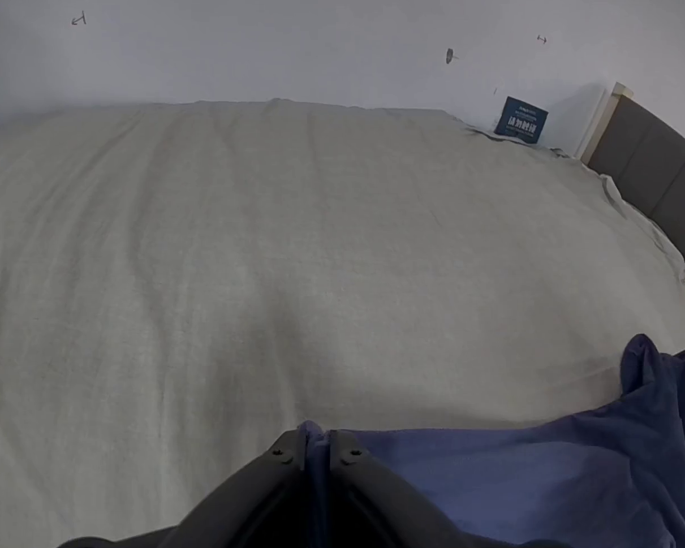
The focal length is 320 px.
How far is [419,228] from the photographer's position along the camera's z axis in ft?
1.306

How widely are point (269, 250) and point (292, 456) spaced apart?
26.1 centimetres

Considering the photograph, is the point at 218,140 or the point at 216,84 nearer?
the point at 218,140

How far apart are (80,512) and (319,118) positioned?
708 mm

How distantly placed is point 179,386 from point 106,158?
437mm

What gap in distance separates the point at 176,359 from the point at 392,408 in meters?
0.177

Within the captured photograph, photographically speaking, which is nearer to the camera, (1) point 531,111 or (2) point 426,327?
(2) point 426,327

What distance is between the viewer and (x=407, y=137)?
2.042 feet

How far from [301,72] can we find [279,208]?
1.819ft

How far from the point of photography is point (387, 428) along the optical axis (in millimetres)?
225

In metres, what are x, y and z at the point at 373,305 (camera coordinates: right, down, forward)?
(0.030, 0.029, 0.302)

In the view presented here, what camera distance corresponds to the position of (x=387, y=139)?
1.949ft

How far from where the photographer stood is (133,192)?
1.173 feet

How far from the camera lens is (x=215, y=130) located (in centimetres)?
51.8

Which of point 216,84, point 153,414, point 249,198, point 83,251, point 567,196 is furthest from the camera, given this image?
point 216,84

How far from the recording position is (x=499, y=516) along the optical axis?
0.169 m

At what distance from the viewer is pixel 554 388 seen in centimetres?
27.2

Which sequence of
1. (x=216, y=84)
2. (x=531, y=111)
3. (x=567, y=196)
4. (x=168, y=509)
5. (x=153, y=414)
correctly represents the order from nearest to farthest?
(x=168, y=509) < (x=153, y=414) < (x=567, y=196) < (x=216, y=84) < (x=531, y=111)

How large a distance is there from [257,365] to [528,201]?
54.1 centimetres

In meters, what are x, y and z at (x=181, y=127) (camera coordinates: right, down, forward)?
(-0.298, -0.283, 0.517)

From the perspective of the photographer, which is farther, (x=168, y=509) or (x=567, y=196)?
(x=567, y=196)

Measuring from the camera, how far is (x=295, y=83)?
735 millimetres

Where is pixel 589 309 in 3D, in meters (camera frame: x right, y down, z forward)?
(0.343, 0.043, 0.359)
